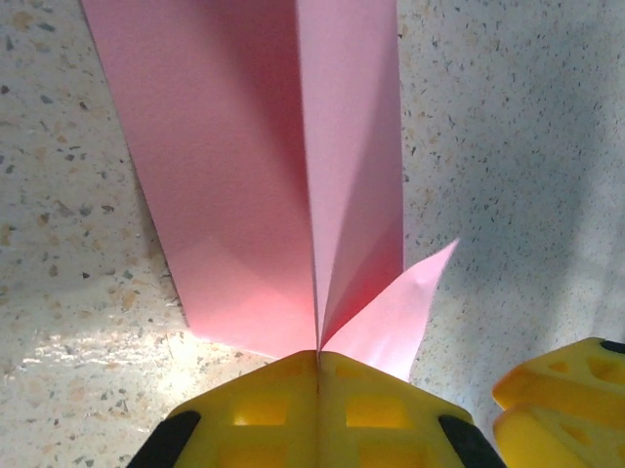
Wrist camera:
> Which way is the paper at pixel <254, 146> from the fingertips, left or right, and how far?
1.9 cm to the left
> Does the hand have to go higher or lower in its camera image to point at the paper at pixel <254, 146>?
Up
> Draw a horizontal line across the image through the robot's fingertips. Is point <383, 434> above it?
No
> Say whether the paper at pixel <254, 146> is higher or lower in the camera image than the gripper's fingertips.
Higher
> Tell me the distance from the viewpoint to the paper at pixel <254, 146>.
11.2 cm
